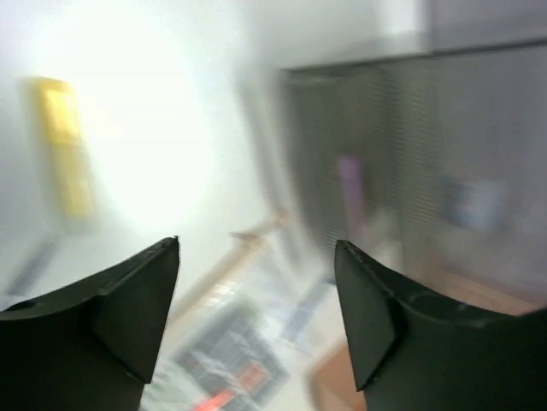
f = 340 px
Between pixel (306,74) and pixel (34,383), what's closest to the camera? pixel (34,383)
Between pixel (251,356) and pixel (199,170), what's closest to the camera? pixel (199,170)
Between pixel (347,126) and pixel (116,59), what's closest to the camera? pixel (116,59)
How far is pixel (84,394) from me, looking through this camera (cm)? 7.8
Determine the distance from pixel (116,59) to pixel (84,394). (in cm) 25.6
